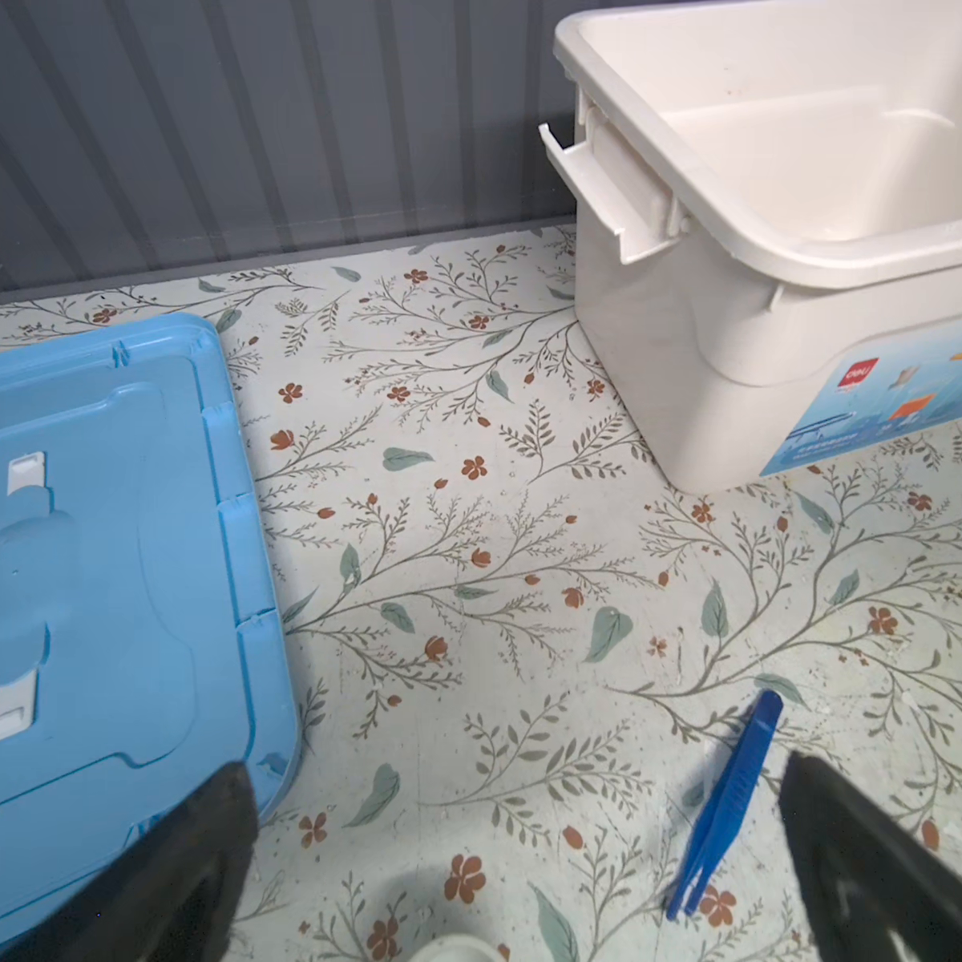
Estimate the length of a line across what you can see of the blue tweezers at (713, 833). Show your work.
Physical span ≈ 10.4 cm
Opposite edges: (671, 919), (781, 698)
Span in the image = √((781 − 671)² + (919 − 698)²) = 247 px
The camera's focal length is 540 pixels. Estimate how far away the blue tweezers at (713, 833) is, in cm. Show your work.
Depth = focal length × physical span / span in the image = 540 × 10.4 / 247 = 22.7 cm
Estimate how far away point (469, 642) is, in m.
0.280
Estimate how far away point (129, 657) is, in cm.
26.6
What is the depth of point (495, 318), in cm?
42.2
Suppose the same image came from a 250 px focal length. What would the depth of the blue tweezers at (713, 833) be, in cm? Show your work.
Depth = focal length × physical span / span in the image = 250 × 10.4 / 247 = 10.5 cm
